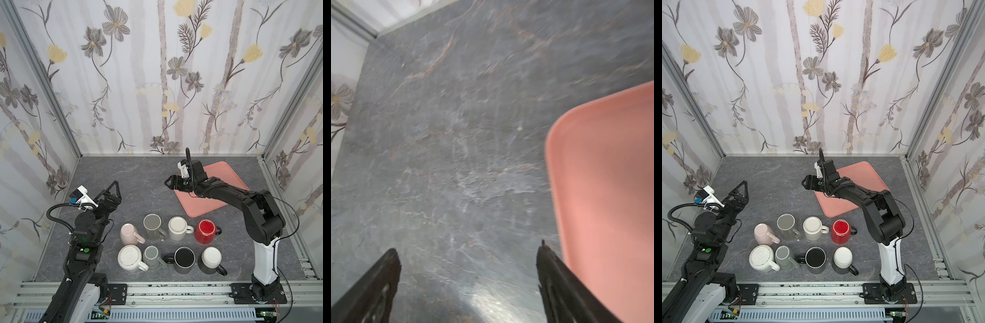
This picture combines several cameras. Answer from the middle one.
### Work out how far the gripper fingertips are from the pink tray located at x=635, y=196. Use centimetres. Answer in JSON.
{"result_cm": 13.1}

